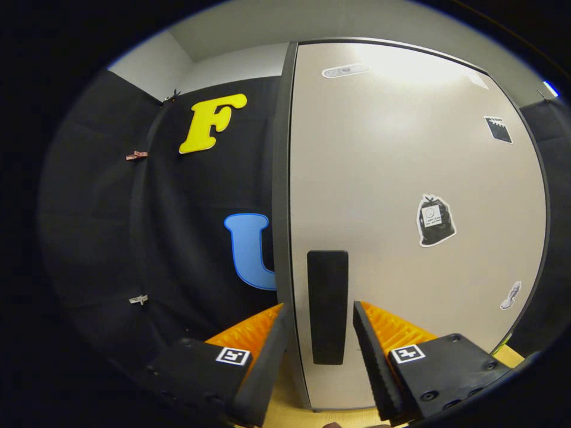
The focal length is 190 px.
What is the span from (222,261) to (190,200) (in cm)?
30.2

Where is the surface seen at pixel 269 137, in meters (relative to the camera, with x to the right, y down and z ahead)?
(-0.068, -0.324, 0.671)

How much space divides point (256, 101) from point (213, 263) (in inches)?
29.71

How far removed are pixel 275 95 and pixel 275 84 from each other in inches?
3.22

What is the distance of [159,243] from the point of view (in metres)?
0.735

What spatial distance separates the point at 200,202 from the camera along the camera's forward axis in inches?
28.02

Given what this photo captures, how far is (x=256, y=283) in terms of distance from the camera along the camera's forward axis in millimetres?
673

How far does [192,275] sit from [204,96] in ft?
3.057

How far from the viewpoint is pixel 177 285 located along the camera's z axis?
730 mm

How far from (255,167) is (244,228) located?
24.7cm

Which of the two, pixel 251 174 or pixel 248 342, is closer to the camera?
pixel 248 342

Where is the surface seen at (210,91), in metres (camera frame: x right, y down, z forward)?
(-0.400, -0.671, 0.716)

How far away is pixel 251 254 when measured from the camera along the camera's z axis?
67.1 centimetres

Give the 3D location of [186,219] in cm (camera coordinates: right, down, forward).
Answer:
(-40.5, 2.1, 72.2)

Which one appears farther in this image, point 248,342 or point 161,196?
point 161,196

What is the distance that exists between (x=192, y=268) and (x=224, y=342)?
0.747 metres

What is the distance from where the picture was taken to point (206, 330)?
0.715m

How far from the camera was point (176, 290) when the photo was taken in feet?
2.398

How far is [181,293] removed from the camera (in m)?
0.729

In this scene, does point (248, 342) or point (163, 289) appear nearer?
point (248, 342)

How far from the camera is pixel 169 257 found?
2.400 ft
